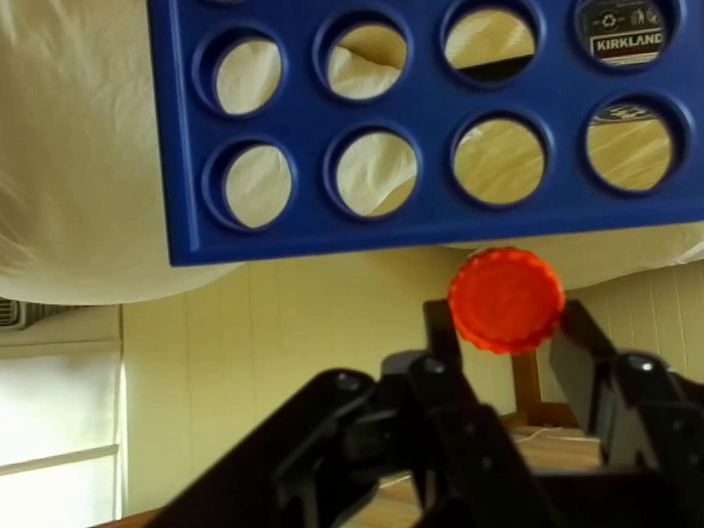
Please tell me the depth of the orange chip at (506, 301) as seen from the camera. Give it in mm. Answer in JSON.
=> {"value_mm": 154}
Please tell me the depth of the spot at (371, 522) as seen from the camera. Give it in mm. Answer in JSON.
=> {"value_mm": 1167}
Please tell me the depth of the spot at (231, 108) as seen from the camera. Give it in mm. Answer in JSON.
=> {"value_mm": 464}
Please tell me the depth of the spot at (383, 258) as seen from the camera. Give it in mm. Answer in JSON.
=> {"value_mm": 1766}
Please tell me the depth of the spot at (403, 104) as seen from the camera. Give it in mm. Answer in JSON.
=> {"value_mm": 159}
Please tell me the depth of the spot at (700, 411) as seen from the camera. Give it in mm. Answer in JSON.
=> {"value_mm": 97}
